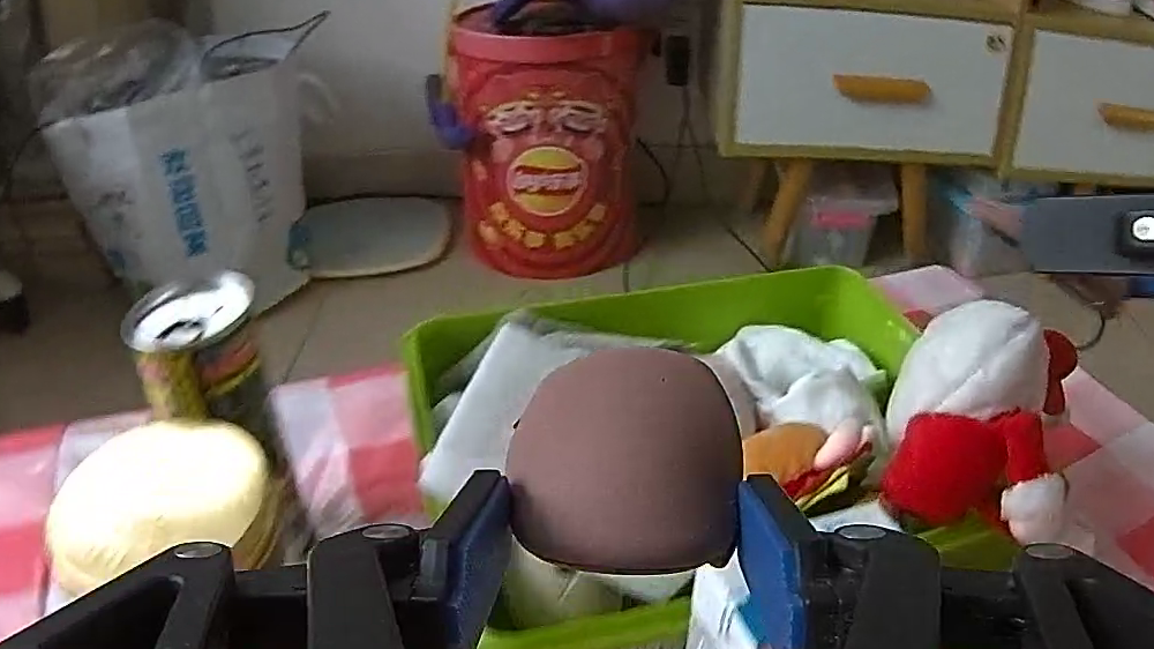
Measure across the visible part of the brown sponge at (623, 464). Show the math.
Physical span ≈ 4.1 cm
Opposite edges: (623, 345), (623, 576)
Apparent span = 576 − 345 = 231 px
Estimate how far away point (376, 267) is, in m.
1.197
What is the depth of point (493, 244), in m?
1.203
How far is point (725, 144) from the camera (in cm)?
108.7
